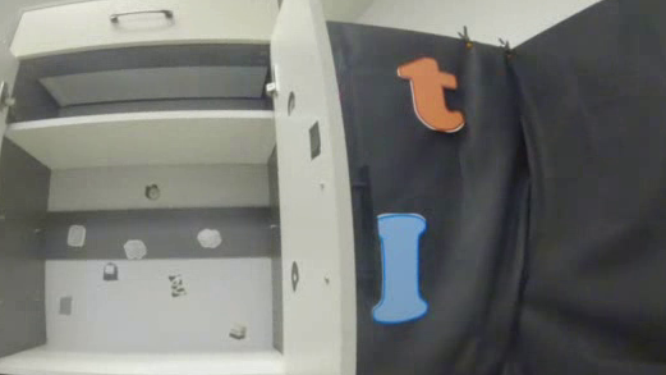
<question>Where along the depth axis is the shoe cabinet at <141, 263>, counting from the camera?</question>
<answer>778 mm</answer>
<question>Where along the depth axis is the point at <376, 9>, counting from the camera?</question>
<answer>2321 mm</answer>
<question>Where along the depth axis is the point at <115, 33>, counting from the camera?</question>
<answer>616 mm</answer>
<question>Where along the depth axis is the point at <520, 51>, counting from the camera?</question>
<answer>1218 mm</answer>
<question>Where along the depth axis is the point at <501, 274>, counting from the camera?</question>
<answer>1058 mm</answer>
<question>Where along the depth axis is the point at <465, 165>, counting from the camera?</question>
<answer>1122 mm</answer>
